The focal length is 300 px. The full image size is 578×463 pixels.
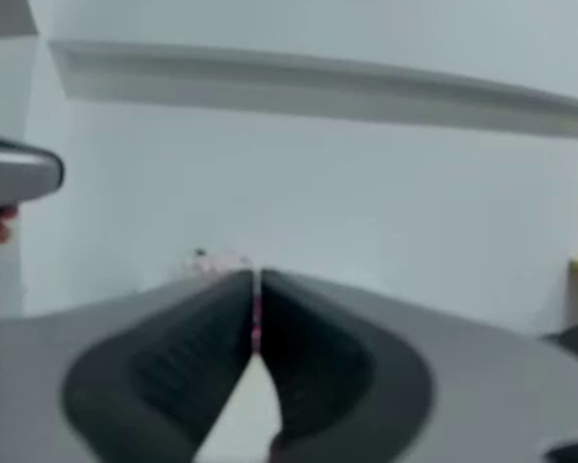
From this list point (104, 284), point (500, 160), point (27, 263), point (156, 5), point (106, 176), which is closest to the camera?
point (156, 5)

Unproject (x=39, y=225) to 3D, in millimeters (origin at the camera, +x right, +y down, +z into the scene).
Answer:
(-713, 31, 740)

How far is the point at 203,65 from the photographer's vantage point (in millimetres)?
815

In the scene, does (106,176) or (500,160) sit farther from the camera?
(500,160)

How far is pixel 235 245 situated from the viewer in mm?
981

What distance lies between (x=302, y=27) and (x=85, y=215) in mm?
881

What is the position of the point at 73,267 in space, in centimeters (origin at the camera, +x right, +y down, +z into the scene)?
(-69.7, 16.3, 90.4)

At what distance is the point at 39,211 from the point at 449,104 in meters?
1.415

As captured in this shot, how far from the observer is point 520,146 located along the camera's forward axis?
3.674 ft

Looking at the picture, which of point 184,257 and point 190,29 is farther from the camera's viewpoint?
point 184,257

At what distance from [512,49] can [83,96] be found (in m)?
1.481

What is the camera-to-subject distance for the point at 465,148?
1064mm

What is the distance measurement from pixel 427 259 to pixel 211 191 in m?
0.811

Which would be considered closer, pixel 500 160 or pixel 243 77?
pixel 243 77

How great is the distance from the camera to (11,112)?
0.576 meters

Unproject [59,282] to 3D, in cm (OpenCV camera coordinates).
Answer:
(-74.5, 21.7, 89.5)

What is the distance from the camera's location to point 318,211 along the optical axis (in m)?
1.005

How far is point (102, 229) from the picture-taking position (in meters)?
0.890

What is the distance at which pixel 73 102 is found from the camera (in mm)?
767

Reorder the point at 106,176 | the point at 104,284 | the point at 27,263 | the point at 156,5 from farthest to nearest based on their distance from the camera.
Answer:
the point at 104,284, the point at 106,176, the point at 27,263, the point at 156,5

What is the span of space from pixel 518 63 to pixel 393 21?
1.731 ft

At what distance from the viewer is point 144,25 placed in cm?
60.9

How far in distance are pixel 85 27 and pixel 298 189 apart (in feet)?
2.618
